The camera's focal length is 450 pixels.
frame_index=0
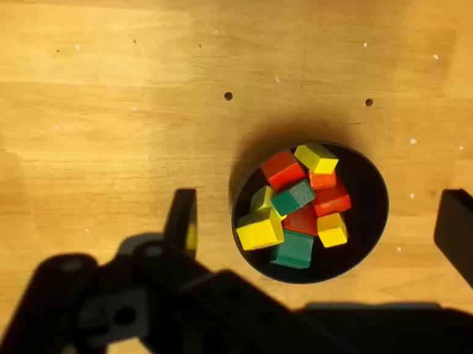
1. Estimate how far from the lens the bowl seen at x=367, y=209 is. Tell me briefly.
About 52.0 centimeters from the camera.
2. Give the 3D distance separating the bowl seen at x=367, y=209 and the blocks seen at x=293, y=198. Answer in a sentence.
It's about 9.5 centimeters.
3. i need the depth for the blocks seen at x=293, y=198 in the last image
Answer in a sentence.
It's roughly 49.1 centimeters from the lens.
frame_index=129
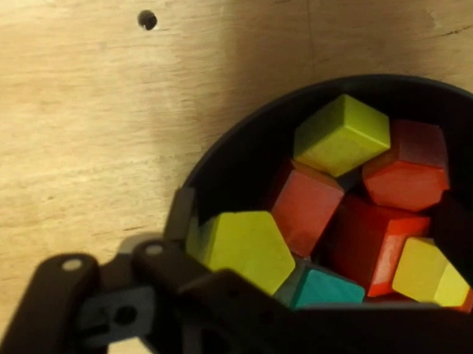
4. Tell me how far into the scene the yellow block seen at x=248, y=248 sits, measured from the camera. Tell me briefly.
Roughly 18.2 centimeters from the viewpoint.
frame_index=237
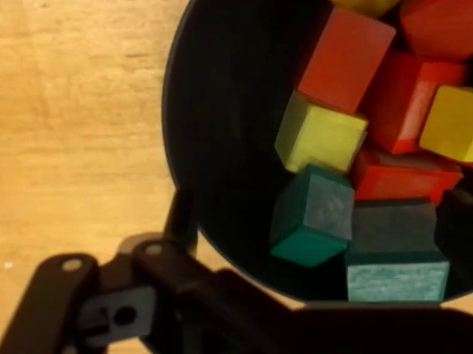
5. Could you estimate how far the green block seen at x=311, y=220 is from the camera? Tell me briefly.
Looks like 18.5 centimeters.
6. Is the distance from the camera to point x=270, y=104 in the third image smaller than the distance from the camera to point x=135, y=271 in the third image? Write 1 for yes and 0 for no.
0
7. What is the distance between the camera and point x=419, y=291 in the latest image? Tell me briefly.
Approximately 18.7 centimeters.
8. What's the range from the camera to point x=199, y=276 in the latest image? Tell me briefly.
9.8 centimeters.
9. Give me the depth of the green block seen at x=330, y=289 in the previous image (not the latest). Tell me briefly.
Roughly 19.6 centimeters from the viewpoint.
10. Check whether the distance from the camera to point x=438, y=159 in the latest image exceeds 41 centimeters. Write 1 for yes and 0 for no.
0
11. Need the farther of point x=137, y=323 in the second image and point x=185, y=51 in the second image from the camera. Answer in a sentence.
My answer is point x=185, y=51 in the second image.
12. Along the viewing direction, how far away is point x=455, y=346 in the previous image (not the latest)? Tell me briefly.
Roughly 8.5 centimeters.
